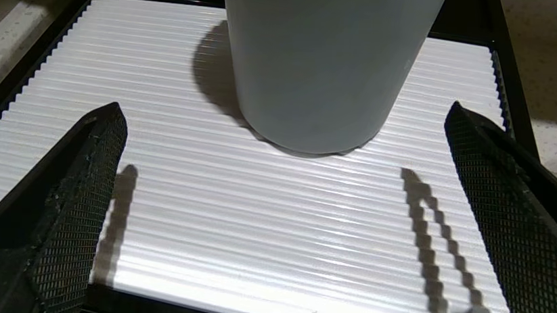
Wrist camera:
What is the direct line distance between the grey cup located at <331, 26> and pixel <436, 153>? Roughly is fine. -> 3 in.
How far does the grey cup located at <331, 26> lie from the point of view of this shot? Roughly is fine. -> 5 in.
Straight-line distance, pixel <385, 175> to pixel <399, 42>? Roughly is fine. -> 2 in.
